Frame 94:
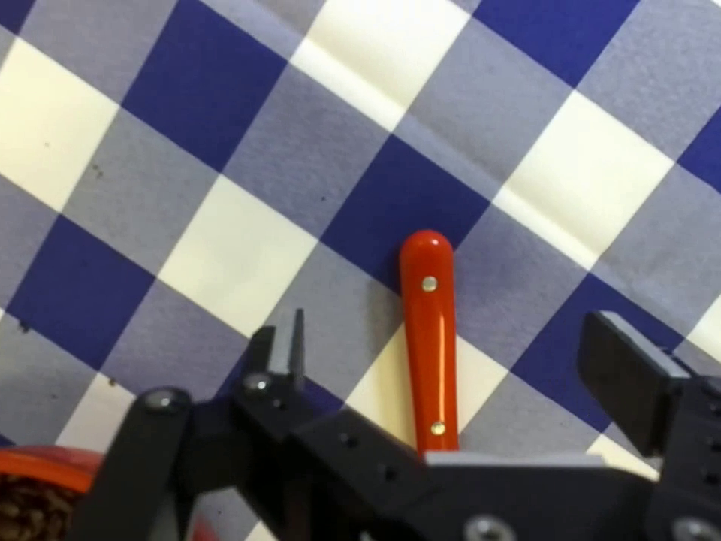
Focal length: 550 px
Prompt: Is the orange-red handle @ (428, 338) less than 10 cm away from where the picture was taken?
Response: No.

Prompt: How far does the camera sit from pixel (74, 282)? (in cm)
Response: 19.2 cm.

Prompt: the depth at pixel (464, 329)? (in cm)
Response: 19.1 cm.

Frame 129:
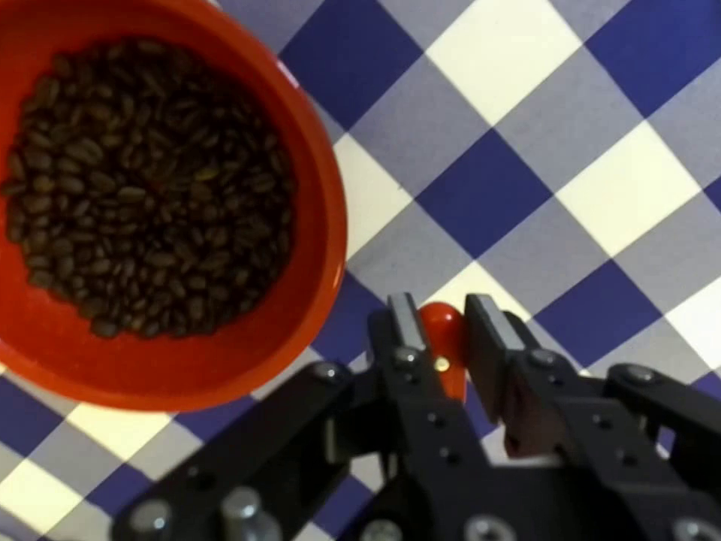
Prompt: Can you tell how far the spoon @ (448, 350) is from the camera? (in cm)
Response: 15.7 cm.

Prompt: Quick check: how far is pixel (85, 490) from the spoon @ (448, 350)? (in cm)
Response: 25.4 cm.

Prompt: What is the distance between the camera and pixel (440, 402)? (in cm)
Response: 10.4 cm.

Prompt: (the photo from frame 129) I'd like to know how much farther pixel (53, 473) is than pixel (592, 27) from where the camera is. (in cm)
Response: 9.3 cm.

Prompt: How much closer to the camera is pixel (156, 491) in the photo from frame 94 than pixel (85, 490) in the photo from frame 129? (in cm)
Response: 22.2 cm.

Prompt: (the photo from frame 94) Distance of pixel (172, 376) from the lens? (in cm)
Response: 19.7 cm.

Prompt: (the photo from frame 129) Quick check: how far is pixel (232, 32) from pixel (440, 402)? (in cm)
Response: 12.4 cm.

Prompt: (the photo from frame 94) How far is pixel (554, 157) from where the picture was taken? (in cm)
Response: 18.1 cm.

